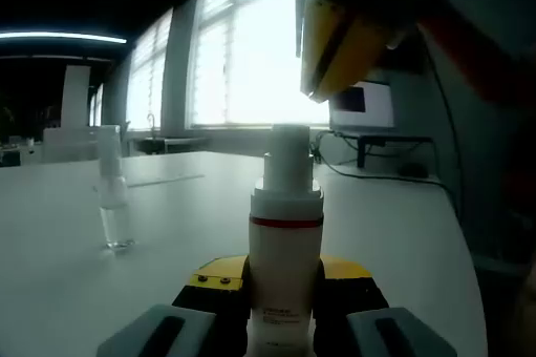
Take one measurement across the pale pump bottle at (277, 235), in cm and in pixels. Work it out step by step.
Physical size ~ 3.0 cm
Endpoints: (248, 234), (321, 238)
Size in pixels = sqrt((321 - 248)**2 + (238 - 234)**2) = 73 px
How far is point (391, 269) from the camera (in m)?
0.16
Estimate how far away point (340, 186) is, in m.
0.51
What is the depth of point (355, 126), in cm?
90.3
